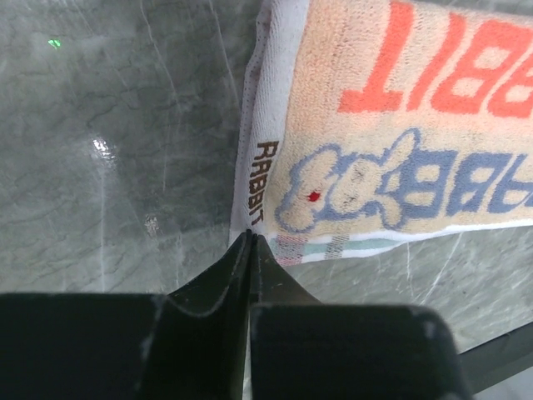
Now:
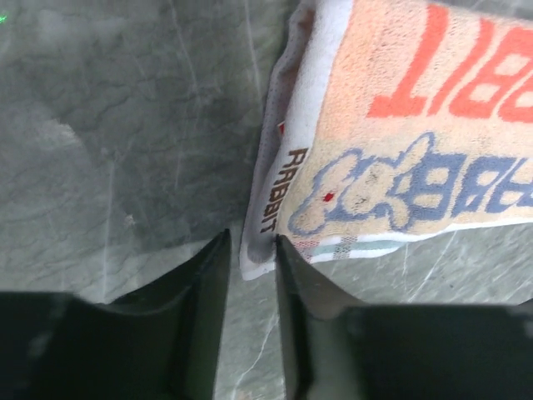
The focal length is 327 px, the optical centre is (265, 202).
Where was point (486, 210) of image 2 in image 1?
[489, 210]
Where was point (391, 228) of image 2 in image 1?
[384, 226]
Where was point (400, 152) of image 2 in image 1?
[385, 149]
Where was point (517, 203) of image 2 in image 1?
[524, 203]
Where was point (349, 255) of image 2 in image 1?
[341, 255]
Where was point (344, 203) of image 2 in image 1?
[332, 202]
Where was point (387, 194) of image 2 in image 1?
[376, 192]
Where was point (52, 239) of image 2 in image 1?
[52, 239]
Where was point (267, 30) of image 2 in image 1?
[239, 39]
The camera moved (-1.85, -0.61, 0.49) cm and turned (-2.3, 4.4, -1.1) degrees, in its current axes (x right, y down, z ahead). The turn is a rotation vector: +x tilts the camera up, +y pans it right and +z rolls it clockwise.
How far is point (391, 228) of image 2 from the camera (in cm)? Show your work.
Match in image 1: (384, 226)
Lens distortion: small
Without the rotation = (384, 226) rotated by (2.3, -4.4, 1.1) degrees = (356, 214)
Parallax in x = 356 - 391 = -35 px
Pixels from centre = 356 - 265 = 91 px
Depth = (focal length * move right - pixels from centre * move ahead) / parallax = (327 * (-1.85) - 91 * 0.49) / (-35) = (-604.95 - 44.59) / (-35) = -649.54 / (-35) = 18.6 cm
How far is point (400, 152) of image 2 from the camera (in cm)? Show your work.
Match in image 1: (385, 149)
Lens distortion: small
Without the rotation = (385, 149) rotated by (2.3, -4.4, 1.1) degrees = (359, 139)
Parallax in x = 359 - 400 = -41 px
Pixels from centre = 359 - 265 = 94 px
Depth = (focal length * move right - pixels from centre * move ahead) / parallax = (327 * (-1.85) - 94 * 0.49) / (-41) = (-604.95 - 46.06) / (-41) = -651.01 / (-41) = 15.9 cm
